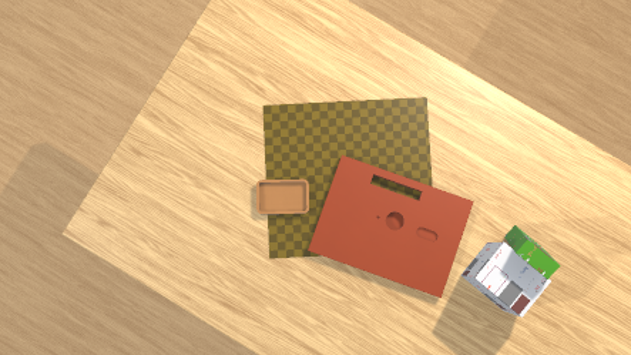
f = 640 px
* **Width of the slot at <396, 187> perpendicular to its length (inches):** 0.6
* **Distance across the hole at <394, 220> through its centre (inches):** 1.1
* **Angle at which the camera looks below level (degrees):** 84
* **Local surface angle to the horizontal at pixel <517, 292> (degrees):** 0
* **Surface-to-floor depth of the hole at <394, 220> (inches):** 0.4
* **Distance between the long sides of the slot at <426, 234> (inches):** 0.6
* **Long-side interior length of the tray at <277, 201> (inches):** 2.9
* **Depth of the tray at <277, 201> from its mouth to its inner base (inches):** 0.3
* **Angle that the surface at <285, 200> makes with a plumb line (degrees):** 90
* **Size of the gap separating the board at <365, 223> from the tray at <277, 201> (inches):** 0.8
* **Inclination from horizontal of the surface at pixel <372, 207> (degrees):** 0
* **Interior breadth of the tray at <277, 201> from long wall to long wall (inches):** 1.8
